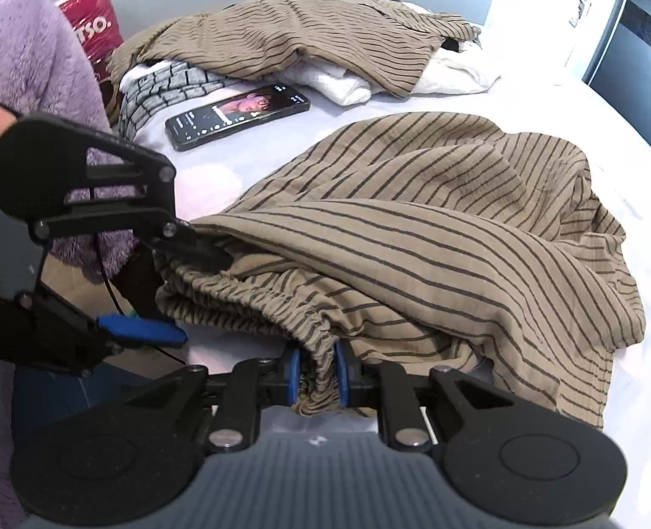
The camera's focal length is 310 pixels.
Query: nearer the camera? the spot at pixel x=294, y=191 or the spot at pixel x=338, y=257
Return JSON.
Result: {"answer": "spot at pixel x=338, y=257"}
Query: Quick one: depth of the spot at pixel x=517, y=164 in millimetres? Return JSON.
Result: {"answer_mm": 278}
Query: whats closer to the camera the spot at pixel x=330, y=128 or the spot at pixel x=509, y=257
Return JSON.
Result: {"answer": "spot at pixel x=509, y=257"}
